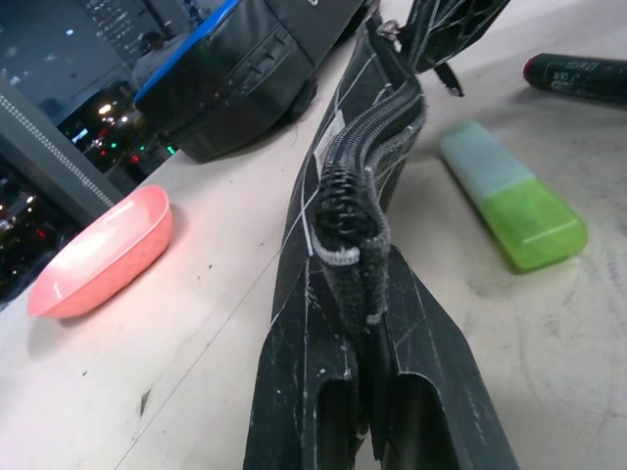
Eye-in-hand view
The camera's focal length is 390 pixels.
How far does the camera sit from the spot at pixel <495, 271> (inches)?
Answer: 5.9 in.
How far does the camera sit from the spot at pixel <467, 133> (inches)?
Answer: 8.1 in.
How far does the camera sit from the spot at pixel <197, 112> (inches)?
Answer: 15.1 in.
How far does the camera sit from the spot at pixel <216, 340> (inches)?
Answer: 8.3 in.
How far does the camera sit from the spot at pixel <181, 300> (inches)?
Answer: 10.3 in.
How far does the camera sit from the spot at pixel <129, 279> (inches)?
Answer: 12.3 in.
